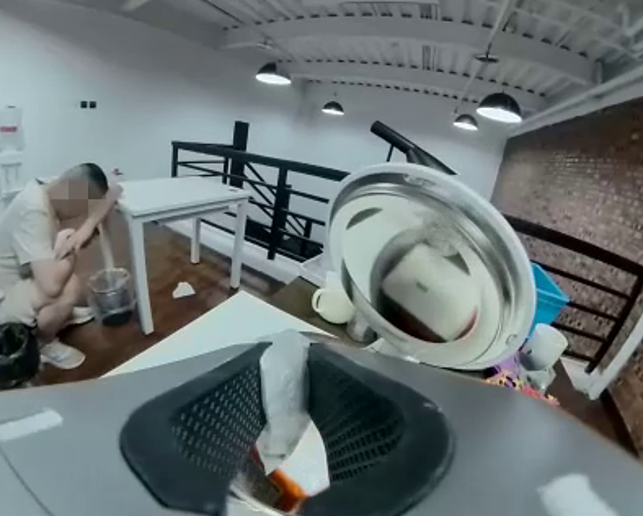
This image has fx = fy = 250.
Operator: Checking: how far is the surface at (444, 115) from my camera right now?
1. 13.85 metres 2. 5.22 metres 3. 8.50 metres
Robot: 2.
Operator: The surface at (248, 2): more than 1 metre from the lens or not?
1. No 2. Yes
Robot: 2.
Operator: Let me know the depth of the surface at (111, 100).
1. 4.31 metres 2. 2.21 metres
Robot: 2.
Operator: Which lies at a shorter distance from the camera: the surface at (252, 247) or the surface at (307, 113)?
1. the surface at (252, 247) 2. the surface at (307, 113)
Robot: 1.
